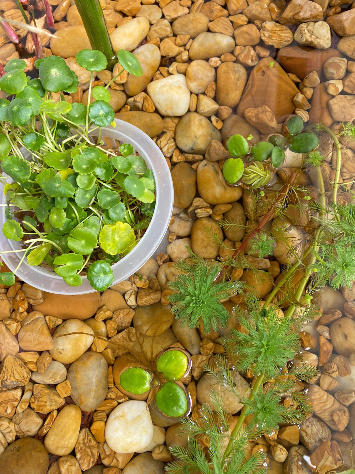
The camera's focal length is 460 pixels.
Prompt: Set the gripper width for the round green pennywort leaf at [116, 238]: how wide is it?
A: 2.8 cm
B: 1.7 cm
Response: A

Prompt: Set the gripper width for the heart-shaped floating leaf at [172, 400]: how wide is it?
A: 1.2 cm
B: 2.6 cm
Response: B

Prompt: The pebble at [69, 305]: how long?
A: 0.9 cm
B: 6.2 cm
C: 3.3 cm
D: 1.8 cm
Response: B

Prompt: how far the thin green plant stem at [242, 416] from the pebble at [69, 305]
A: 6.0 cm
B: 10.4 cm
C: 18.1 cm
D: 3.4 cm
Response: C

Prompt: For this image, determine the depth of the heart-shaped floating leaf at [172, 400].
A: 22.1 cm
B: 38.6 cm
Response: B

